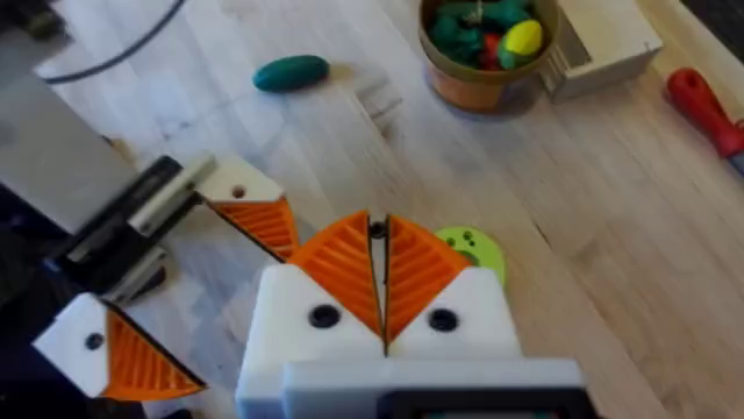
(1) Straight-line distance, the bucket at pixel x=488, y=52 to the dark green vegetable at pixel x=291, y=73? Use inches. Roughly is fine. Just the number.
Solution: 9
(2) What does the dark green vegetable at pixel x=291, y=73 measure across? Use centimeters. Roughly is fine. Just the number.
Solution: 4
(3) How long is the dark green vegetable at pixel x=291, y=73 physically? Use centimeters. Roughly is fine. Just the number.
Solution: 9
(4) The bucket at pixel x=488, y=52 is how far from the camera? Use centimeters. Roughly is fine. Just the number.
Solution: 45
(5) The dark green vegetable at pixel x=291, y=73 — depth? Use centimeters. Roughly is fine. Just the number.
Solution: 50
